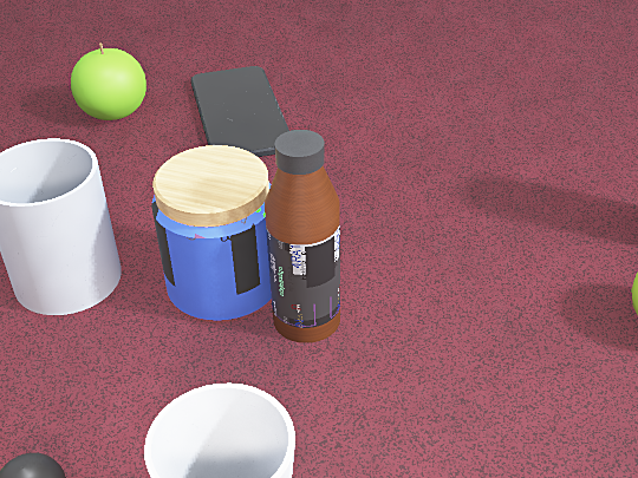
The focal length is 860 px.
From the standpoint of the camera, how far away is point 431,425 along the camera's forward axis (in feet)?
1.766

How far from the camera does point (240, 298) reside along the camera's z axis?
0.595 metres

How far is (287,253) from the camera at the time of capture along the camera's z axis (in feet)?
1.784

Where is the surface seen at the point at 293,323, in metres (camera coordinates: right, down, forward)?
(-0.017, 0.058, 0.584)

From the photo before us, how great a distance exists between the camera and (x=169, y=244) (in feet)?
1.881

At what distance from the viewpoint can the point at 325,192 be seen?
0.528 m

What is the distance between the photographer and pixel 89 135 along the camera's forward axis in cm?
80.5

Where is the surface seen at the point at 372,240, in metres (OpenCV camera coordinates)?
(0.042, 0.001, 0.678)

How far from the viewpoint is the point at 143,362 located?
1.913 feet

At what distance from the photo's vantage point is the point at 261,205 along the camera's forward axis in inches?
22.59

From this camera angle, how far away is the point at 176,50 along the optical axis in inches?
36.72
